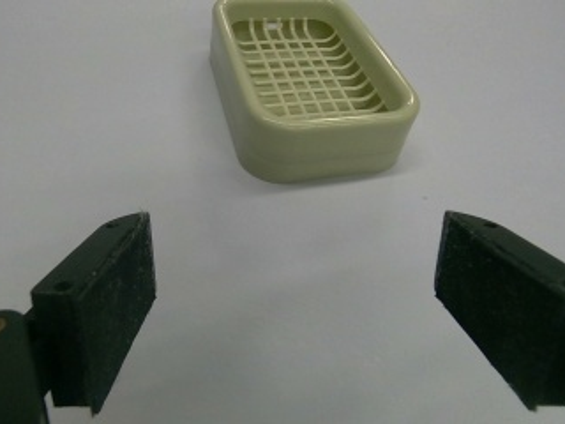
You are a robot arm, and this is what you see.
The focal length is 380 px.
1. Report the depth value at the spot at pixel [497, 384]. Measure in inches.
6 inches.
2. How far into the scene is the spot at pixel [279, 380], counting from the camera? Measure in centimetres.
13 centimetres.
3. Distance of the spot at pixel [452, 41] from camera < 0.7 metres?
Yes.
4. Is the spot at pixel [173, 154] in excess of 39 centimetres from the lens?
No.
